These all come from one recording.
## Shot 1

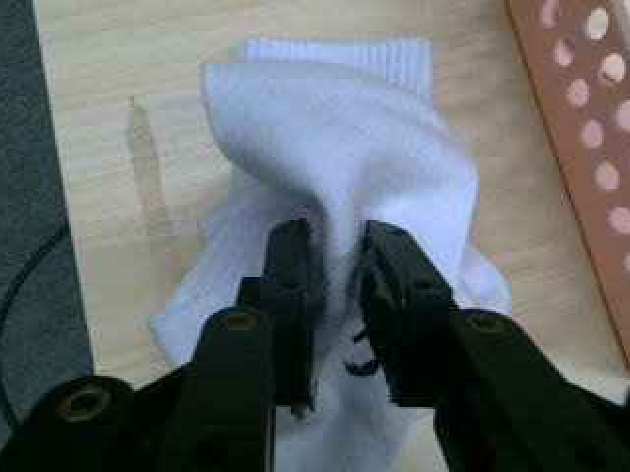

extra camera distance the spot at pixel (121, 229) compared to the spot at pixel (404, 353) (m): 0.075
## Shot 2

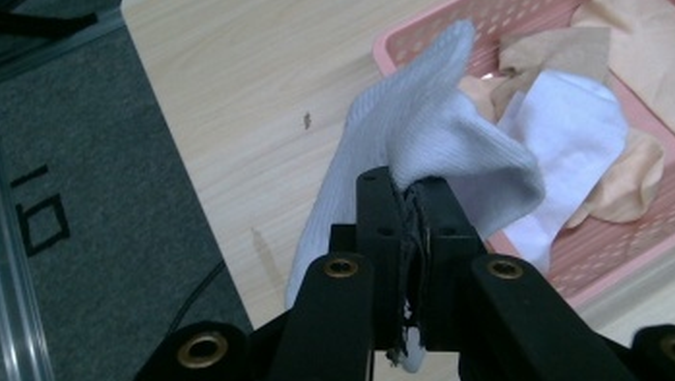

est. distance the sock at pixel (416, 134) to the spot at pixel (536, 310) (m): 0.067
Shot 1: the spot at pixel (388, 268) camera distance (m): 0.087
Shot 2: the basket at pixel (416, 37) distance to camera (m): 0.303
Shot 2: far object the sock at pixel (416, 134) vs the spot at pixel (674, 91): spot at pixel (674, 91)
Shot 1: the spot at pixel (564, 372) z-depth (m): 0.159
